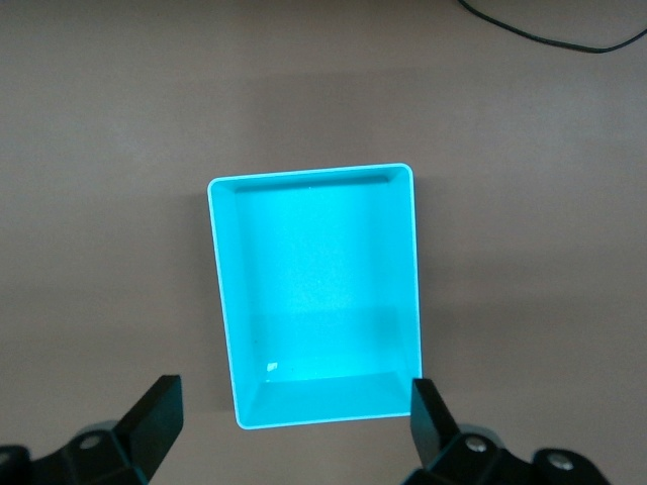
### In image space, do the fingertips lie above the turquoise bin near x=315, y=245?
no

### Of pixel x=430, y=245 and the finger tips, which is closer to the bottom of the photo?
the finger tips

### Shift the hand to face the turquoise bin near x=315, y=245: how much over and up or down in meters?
0.000 m to the right, 0.012 m up

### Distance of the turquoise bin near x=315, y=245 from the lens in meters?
roughly 0.565 m

